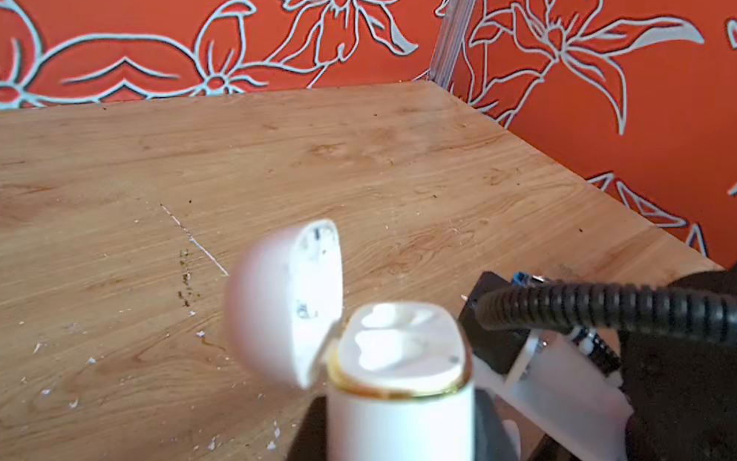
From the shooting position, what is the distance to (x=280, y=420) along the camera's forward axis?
0.337m

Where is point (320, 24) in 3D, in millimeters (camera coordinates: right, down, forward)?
(-71, -297, 729)

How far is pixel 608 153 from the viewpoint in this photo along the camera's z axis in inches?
30.63

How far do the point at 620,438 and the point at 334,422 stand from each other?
0.200 m

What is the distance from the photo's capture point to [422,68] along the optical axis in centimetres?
93.9

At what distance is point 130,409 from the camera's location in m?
0.320

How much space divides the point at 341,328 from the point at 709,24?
76.2cm

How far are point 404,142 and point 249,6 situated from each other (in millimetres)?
271

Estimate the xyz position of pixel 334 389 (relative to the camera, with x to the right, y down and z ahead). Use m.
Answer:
(-0.005, 0.020, 0.077)

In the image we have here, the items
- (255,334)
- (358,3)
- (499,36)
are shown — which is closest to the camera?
(255,334)

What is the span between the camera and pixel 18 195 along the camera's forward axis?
0.425m

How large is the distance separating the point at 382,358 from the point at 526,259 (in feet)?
1.609

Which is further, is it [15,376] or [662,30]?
[662,30]

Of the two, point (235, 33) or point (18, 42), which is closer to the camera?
point (18, 42)

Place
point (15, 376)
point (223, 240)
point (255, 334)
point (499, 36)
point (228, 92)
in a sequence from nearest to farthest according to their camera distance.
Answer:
point (255, 334), point (15, 376), point (223, 240), point (228, 92), point (499, 36)

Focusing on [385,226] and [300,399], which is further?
[385,226]

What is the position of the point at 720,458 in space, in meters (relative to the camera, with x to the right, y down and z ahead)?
(0.096, 0.057, 0.143)

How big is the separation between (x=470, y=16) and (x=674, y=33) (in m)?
0.360

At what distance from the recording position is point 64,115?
1.722 ft

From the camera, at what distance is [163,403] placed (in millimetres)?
328

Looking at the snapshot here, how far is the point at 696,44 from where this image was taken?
646mm

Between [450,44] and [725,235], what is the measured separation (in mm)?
539

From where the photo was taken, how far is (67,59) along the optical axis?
54.6cm
